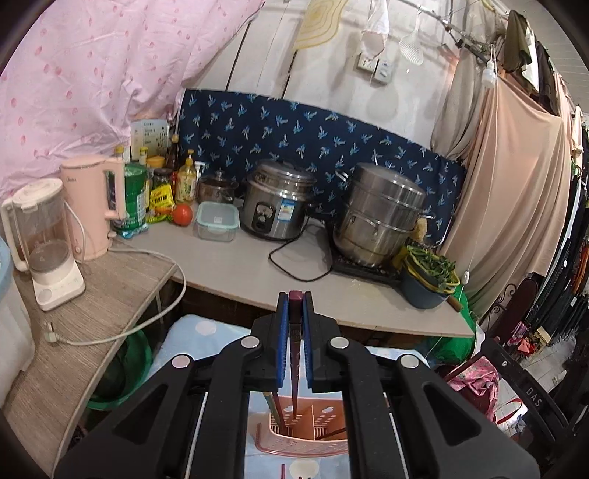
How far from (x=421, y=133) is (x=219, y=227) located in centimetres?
108.0

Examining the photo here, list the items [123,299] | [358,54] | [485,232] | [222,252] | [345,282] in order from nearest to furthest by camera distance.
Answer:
1. [123,299]
2. [222,252]
3. [345,282]
4. [358,54]
5. [485,232]

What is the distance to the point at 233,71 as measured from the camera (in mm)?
856

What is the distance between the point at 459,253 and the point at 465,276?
22.7 cm

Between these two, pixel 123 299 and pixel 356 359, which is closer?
pixel 356 359

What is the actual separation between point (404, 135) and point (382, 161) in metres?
0.247

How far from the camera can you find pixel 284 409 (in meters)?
0.254

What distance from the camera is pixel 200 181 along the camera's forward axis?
88.0 centimetres

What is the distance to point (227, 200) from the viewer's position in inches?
35.83

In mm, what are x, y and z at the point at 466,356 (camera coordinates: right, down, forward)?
(823, 564, 747)

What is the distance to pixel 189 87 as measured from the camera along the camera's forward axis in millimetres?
852

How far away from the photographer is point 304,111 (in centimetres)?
85.2

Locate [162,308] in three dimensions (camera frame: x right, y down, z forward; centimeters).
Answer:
(-40.8, 21.4, 58.8)

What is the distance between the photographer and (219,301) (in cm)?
66.4

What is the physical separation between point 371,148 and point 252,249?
2.197 ft

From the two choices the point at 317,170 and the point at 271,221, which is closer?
the point at 271,221

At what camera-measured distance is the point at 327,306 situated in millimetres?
594

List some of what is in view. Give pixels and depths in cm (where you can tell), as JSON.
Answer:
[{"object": "counter", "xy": [235, 265], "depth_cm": 63.5}, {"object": "rice cooker", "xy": [276, 202], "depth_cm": 73.9}, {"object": "dark red chopstick", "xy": [294, 353]}, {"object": "blender", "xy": [44, 243]}, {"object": "pink kettle", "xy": [92, 206]}, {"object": "steel steamer pot", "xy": [379, 217], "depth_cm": 66.9}]
